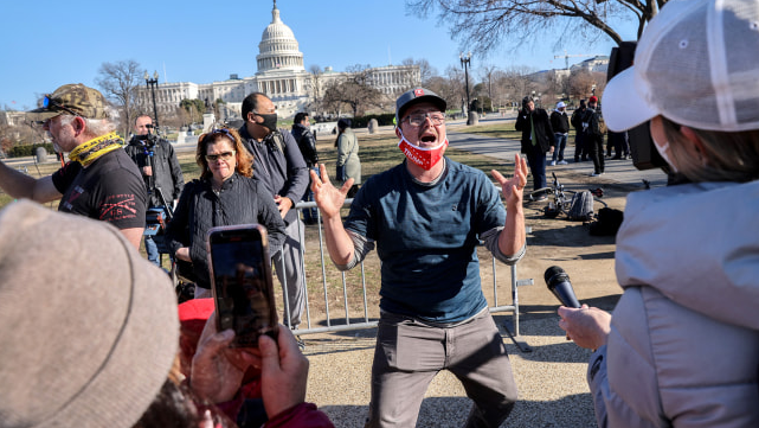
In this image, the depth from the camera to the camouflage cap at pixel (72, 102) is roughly 230.2 cm.
